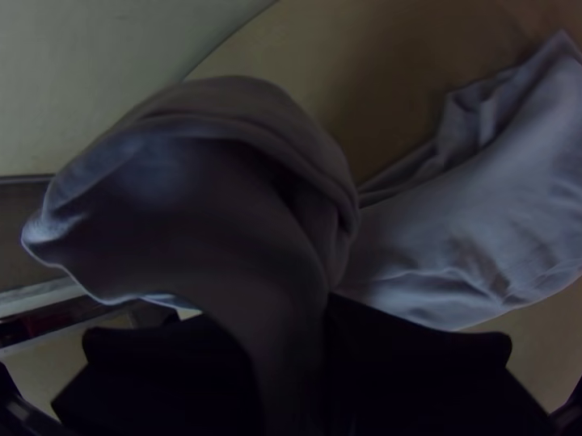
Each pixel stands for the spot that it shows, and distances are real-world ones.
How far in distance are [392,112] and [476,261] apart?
149 millimetres

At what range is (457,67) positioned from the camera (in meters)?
0.194

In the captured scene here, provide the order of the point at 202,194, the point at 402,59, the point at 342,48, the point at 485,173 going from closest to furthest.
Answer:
the point at 202,194, the point at 485,173, the point at 402,59, the point at 342,48

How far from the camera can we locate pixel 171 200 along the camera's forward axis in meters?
0.091

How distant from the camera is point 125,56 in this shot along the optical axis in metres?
0.272

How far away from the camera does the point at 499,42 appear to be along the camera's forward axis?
0.550 ft

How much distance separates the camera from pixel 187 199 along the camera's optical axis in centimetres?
9.1

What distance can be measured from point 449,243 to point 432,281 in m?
0.035

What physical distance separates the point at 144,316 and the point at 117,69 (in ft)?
2.886

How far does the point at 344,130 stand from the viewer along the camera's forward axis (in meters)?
0.252

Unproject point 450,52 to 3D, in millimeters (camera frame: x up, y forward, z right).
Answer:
(156, 194, 147)

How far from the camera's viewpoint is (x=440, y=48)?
19.8 centimetres

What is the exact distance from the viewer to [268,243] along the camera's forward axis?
0.301 ft

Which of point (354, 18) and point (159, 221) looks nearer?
point (159, 221)

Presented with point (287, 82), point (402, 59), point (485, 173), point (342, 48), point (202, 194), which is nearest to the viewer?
point (202, 194)

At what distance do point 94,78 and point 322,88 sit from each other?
1.013ft

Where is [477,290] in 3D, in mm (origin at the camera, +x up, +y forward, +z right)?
(-61, 191, 156)

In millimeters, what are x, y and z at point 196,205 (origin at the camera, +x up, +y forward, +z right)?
(4, 91, -32)

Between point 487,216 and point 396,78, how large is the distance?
0.483 feet

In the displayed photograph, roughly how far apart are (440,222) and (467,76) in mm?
138

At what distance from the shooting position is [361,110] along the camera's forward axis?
243mm

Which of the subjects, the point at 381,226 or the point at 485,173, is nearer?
the point at 485,173

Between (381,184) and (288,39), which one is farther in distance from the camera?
(288,39)
